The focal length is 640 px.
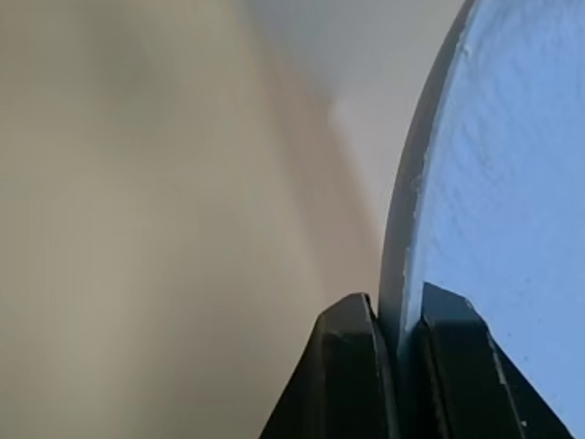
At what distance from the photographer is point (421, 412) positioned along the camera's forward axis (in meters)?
0.070

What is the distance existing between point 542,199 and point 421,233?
0.060m

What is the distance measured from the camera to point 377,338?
0.254ft

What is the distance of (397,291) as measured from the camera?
8.0cm

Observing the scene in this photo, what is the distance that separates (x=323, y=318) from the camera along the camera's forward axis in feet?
0.267

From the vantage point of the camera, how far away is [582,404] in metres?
0.130

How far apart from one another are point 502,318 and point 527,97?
0.145 feet

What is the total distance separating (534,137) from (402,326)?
0.223 feet

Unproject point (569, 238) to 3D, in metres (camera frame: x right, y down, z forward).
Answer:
(0.058, 0.004, 0.131)

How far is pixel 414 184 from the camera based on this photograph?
8.2cm

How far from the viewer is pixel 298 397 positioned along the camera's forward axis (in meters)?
0.069

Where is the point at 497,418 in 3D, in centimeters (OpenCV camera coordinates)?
(2.2, 2.1, 6.5)

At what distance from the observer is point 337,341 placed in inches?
2.90

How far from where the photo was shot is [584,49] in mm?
136

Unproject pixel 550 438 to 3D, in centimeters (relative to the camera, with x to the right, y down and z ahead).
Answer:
(2.7, 2.3, 6.5)
